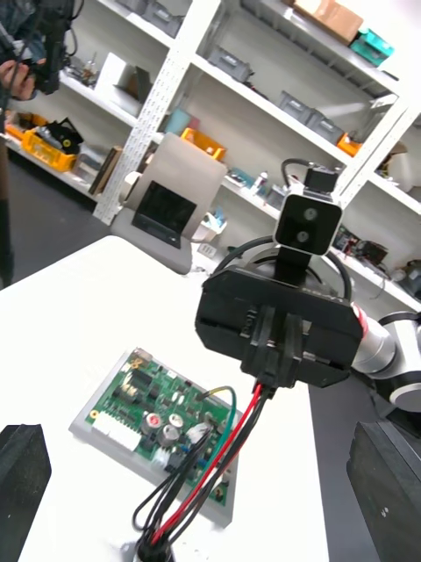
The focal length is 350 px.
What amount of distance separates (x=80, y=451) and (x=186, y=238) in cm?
169.1

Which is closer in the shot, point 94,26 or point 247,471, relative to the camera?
point 247,471

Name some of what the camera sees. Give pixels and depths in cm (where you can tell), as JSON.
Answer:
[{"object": "wires", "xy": [221, 443]}, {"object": "board", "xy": [148, 413], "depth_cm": 41.1}]

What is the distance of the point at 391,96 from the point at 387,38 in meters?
0.347

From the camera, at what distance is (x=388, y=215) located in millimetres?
2719

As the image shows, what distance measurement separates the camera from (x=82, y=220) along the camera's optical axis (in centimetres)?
252.8

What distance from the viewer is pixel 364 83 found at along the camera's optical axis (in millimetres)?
2318

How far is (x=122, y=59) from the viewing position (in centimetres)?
256.0

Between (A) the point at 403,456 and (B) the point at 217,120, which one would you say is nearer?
(A) the point at 403,456

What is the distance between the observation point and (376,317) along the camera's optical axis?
2925mm

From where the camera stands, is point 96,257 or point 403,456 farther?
point 96,257

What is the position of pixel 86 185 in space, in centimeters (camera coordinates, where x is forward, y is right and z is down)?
(267.8, -94.6, -73.4)

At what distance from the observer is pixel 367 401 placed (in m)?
2.605

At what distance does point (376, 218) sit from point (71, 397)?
278.6 centimetres

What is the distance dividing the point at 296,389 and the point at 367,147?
6.302 ft

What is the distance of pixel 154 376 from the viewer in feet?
1.529

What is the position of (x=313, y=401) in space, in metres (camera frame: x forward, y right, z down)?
(2.220, 0.686, 0.791)

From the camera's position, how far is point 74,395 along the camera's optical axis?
550mm
